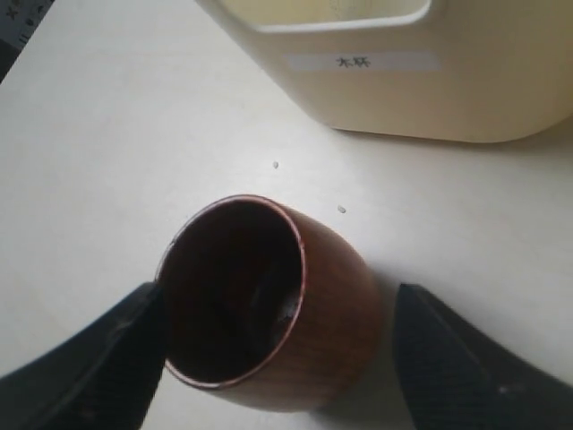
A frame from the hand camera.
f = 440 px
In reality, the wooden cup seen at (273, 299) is 8.7cm wide.
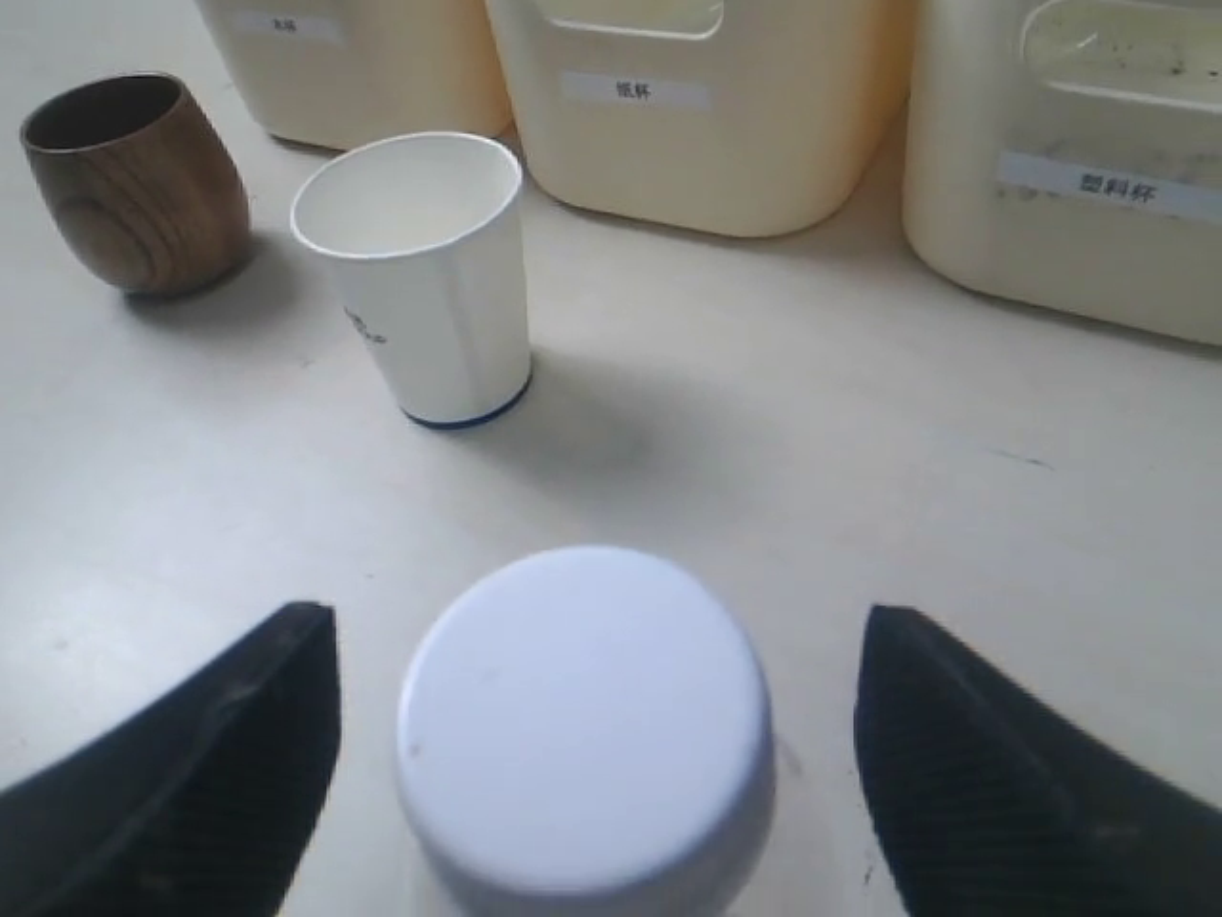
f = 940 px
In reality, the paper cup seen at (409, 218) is 6.2cm wide.
